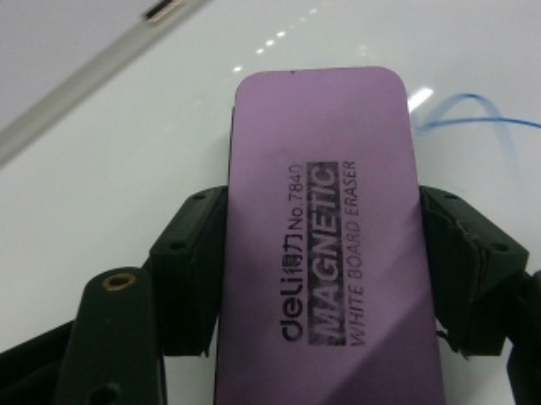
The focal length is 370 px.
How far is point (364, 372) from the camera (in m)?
0.07
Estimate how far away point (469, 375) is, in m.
0.09
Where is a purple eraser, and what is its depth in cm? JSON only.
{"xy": [328, 341], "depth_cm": 7.4}
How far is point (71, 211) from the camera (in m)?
0.14
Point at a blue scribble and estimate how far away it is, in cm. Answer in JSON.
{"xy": [433, 122], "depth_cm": 12.8}
